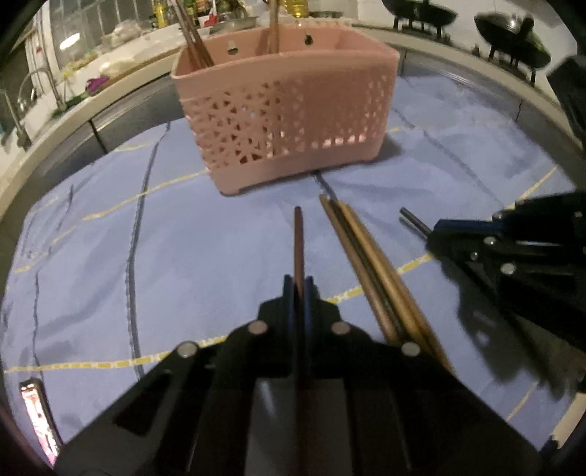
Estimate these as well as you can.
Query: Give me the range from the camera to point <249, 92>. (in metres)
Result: Approx. 0.117 metres
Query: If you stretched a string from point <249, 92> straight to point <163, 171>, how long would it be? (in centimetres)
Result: Approx. 14.4 centimetres
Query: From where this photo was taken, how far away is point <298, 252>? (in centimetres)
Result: Approx. 14.1 centimetres
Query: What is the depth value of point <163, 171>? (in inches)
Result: Approx. 8.0 inches
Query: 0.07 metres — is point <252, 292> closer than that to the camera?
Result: No
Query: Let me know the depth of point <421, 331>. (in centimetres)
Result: Approx. 10.8 centimetres
